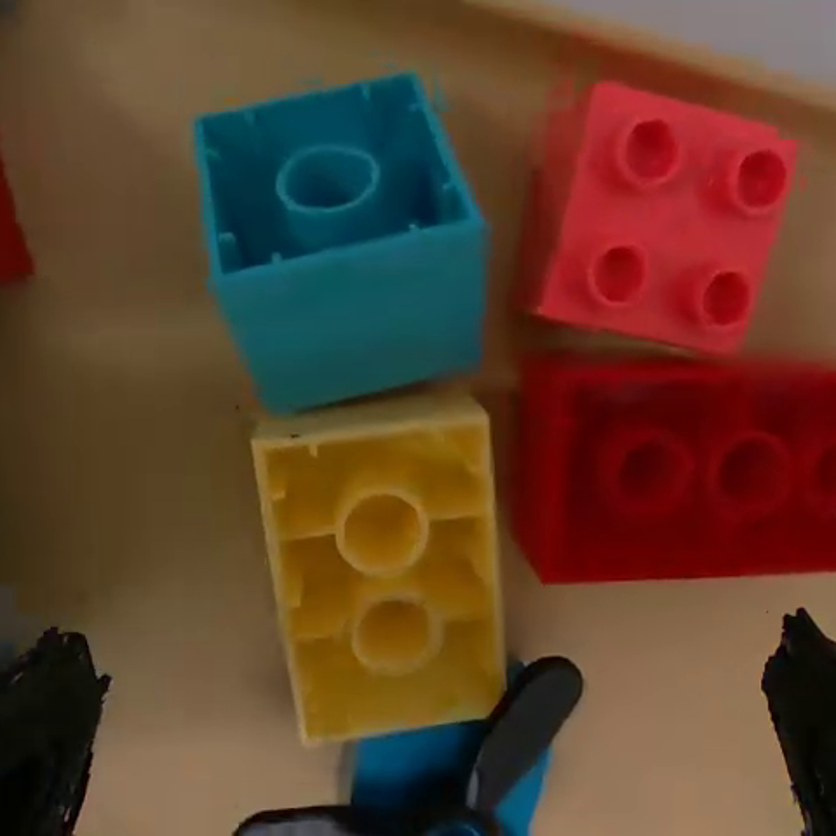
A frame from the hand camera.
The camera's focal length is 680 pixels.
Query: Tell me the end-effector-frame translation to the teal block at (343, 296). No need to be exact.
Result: The hand-frame displacement from the fingertips to the teal block at (343, 296) is 10 millimeters to the left, 49 millimeters up and 14 millimeters forward.
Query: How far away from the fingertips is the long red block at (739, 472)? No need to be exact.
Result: 59 millimeters in a straight line.
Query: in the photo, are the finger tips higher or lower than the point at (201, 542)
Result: The finger tips are lower in the photo.
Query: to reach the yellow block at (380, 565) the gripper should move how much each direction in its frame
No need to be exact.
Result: The fingertips need to go 6 millimeters to the left, 10 millimeters up and 11 millimeters forward.
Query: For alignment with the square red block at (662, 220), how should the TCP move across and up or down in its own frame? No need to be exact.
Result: Aligning the claw with the square red block at (662, 220) in gripper coordinates takes 34 millimeters to the right and 56 millimeters up.
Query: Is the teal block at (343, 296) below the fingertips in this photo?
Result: No.
